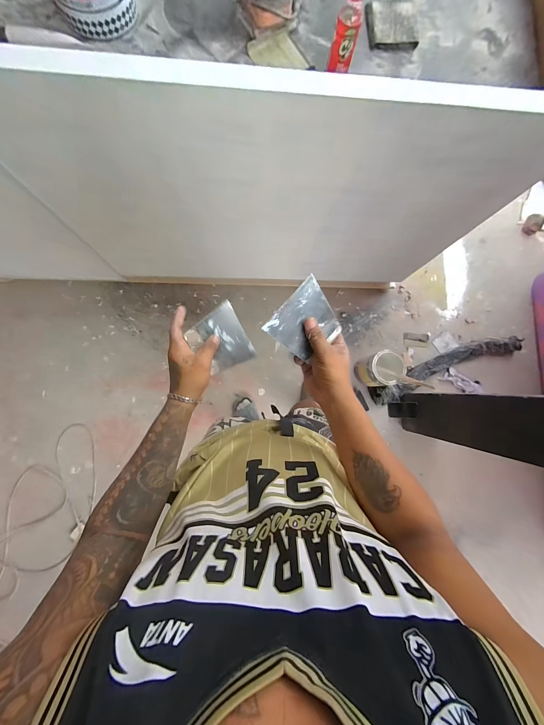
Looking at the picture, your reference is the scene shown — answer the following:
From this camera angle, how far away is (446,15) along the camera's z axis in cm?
71.8

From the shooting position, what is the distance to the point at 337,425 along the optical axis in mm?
402

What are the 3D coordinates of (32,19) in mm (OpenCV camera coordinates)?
(-553, -790, 616)

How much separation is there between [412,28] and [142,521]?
4.074ft

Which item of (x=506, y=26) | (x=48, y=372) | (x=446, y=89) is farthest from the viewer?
(x=48, y=372)

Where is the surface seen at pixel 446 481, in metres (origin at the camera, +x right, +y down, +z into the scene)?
(1.124, 0.769, 1.726)

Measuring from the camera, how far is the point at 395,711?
0.14 m

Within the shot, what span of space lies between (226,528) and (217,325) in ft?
1.00

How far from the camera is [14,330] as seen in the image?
4.666ft

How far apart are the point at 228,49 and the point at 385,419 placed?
1.59m

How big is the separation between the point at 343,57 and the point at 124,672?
3.233 ft

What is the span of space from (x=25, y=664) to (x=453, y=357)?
1.95 metres

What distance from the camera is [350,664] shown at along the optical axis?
163 millimetres

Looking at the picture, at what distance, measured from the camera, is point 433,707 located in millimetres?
150

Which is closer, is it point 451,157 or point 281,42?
point 281,42

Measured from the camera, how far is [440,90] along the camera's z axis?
0.66m

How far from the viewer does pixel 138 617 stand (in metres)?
0.20

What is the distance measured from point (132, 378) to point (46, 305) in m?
0.61

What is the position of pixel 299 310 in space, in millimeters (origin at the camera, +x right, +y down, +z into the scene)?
(40, -77, 396)

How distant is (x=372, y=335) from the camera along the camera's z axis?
1606mm

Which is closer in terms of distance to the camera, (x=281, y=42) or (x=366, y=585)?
(x=366, y=585)

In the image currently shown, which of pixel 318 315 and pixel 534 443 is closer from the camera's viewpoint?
pixel 318 315

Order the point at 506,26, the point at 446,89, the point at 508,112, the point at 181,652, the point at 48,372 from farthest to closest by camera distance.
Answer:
the point at 48,372, the point at 506,26, the point at 446,89, the point at 508,112, the point at 181,652
